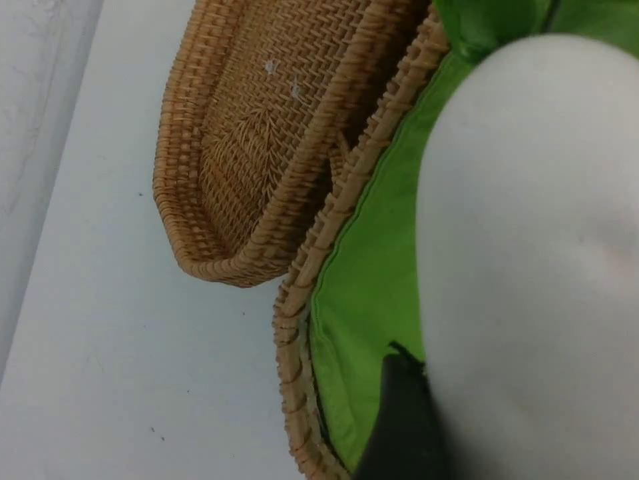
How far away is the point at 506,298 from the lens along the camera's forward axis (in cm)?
7.8

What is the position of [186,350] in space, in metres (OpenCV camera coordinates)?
(-0.091, 0.075, 0.409)

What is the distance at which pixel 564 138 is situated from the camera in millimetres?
77

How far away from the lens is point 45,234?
501 mm

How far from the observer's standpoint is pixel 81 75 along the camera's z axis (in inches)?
18.46

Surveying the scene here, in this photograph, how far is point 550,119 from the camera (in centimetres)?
7.9

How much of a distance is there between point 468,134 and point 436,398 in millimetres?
40

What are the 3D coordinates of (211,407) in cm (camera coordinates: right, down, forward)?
(-7.1, 11.0, 39.6)

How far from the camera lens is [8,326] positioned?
54.3cm

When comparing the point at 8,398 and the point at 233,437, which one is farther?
the point at 8,398

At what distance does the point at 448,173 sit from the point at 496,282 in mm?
18

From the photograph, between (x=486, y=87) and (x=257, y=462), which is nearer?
(x=486, y=87)

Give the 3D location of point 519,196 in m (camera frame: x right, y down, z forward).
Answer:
(0.026, -0.006, 0.078)

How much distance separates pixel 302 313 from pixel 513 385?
0.14 metres

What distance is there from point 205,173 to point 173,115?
1.94 inches

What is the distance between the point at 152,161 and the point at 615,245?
1.272ft

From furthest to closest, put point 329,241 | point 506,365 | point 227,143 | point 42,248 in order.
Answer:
point 42,248
point 227,143
point 329,241
point 506,365

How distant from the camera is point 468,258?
8.3 centimetres

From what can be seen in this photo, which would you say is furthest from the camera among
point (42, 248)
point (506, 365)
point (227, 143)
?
point (42, 248)

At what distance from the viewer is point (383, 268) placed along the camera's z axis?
21.1cm

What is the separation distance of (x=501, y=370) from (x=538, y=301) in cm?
1.1

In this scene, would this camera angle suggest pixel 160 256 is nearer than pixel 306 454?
No

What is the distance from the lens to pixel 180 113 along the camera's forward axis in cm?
35.5
